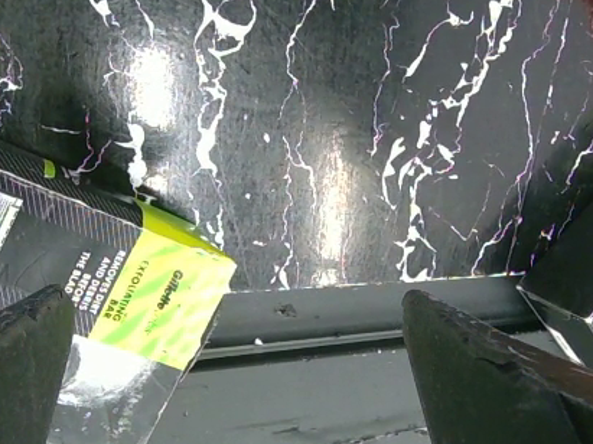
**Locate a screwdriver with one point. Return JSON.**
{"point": null}

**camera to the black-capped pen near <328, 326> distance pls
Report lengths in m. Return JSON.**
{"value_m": null}

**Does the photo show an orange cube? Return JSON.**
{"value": false}

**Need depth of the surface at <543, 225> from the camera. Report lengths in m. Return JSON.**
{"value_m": 0.378}

